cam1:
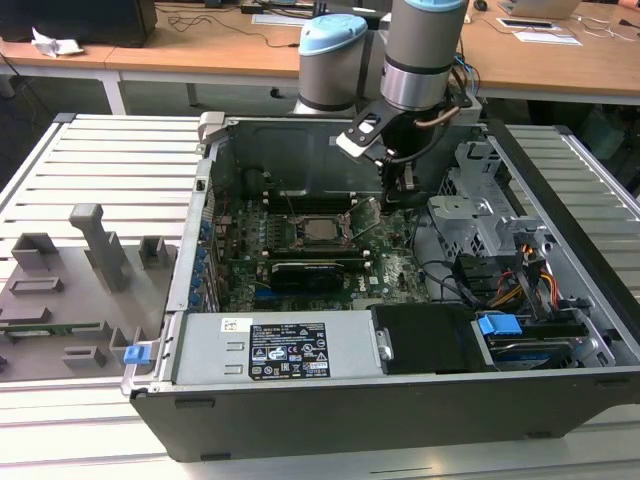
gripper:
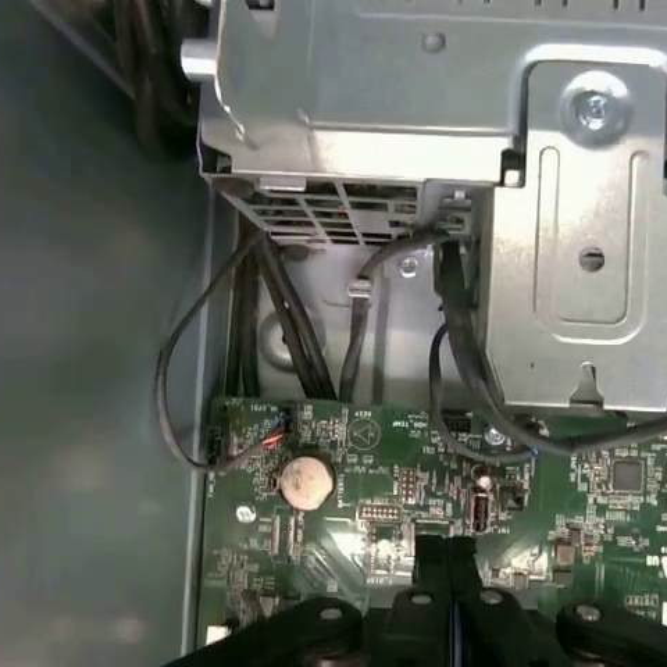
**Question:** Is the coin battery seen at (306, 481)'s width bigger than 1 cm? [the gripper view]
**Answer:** yes

